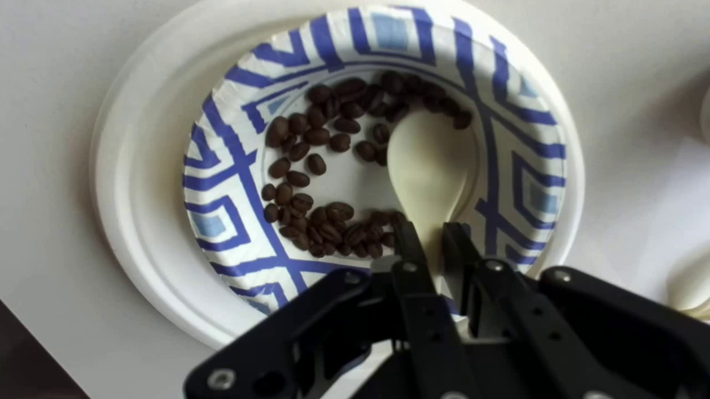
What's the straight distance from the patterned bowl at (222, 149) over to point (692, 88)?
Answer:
Roughly 20.1 centimetres
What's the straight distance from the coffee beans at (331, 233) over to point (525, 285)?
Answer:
Roughly 11.0 centimetres
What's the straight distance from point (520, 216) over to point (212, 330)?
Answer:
Roughly 19.0 centimetres
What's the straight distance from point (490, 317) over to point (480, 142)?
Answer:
Roughly 8.9 centimetres
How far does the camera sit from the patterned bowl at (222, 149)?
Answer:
Roughly 16.0 centimetres
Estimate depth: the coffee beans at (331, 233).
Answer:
Roughly 20.6 centimetres
